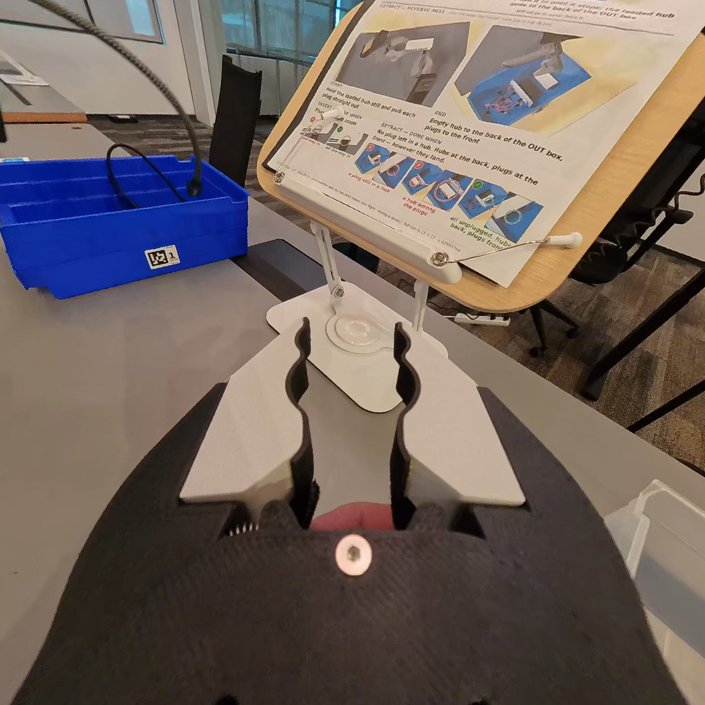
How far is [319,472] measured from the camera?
27.7cm

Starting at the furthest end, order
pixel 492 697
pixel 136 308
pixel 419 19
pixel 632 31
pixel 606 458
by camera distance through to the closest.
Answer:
pixel 136 308 > pixel 606 458 > pixel 419 19 > pixel 632 31 > pixel 492 697

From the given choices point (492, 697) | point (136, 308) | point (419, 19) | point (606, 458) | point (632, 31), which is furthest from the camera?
point (136, 308)

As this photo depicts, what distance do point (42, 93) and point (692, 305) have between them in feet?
14.659

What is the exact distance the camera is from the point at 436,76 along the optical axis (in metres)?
0.265

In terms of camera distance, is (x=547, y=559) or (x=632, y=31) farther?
(x=632, y=31)

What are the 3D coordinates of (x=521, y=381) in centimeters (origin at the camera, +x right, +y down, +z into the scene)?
(22.7, 3.9, 39.6)

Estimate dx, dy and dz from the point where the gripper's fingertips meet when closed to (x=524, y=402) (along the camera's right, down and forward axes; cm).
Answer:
(21.4, 7.8, 21.6)

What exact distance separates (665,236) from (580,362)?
2664 millimetres

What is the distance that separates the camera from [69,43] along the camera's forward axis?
3218mm

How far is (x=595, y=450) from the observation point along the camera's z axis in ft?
1.098

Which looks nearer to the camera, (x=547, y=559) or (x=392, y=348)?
(x=547, y=559)

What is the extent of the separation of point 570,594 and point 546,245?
226mm

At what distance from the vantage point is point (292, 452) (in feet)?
0.234

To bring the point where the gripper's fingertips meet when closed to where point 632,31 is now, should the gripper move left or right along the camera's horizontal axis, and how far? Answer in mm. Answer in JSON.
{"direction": "right", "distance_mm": 199}

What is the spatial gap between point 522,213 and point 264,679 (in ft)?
0.877

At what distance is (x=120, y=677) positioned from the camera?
0.038 meters

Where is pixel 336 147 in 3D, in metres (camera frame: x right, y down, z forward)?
(-0.016, -0.205, 0.296)

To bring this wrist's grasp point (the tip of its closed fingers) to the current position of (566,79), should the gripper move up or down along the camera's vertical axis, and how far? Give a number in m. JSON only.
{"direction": "up", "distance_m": 0.189}

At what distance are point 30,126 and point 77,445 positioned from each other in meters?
1.717

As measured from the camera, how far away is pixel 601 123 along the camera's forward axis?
207 millimetres

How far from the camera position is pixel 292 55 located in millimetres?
4620

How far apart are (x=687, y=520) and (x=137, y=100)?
5814 millimetres

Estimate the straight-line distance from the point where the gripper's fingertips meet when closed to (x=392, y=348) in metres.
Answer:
0.252

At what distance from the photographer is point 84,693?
0.036 meters

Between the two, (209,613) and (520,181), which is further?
(520,181)

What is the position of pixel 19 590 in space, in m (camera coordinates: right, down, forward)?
(-0.220, 0.158, 0.196)
